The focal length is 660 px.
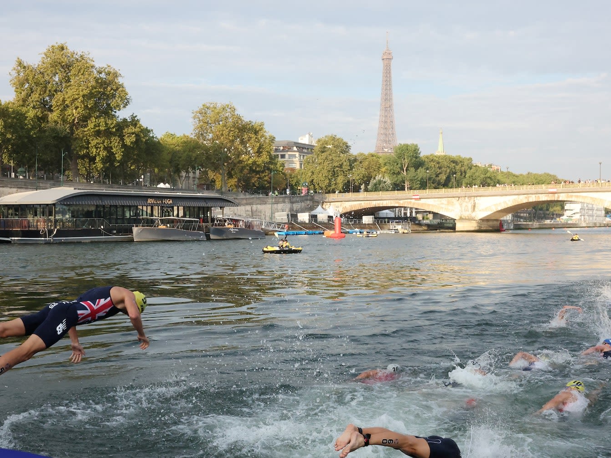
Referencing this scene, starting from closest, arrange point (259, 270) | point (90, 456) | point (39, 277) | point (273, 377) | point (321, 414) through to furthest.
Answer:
point (90, 456) < point (321, 414) < point (273, 377) < point (39, 277) < point (259, 270)

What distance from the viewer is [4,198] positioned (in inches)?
2715

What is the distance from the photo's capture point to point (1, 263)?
38.1 metres

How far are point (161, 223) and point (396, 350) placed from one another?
2484 inches

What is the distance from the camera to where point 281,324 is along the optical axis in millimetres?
18240

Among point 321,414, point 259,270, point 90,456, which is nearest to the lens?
point 90,456

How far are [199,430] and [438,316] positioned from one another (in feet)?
39.1

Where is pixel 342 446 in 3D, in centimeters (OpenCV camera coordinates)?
(34, 202, 615)

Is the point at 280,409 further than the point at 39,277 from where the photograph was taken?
No

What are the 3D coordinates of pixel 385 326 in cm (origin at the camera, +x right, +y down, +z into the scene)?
(218, 265, 1810)

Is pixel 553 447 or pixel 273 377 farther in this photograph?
pixel 273 377

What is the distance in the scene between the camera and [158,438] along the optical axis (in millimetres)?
9107

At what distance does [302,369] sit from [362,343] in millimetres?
2964

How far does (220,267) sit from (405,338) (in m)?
23.1

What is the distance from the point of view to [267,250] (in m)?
50.4

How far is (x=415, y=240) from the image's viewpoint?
258ft

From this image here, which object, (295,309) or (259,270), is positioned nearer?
(295,309)

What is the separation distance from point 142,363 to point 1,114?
71.9 meters

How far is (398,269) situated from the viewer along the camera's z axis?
3834cm

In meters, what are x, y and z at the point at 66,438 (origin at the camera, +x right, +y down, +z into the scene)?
(-3.26, 2.86, 8.96)

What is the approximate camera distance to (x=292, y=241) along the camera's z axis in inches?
3041

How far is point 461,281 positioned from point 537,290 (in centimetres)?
440

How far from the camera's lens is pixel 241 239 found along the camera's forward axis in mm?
79728
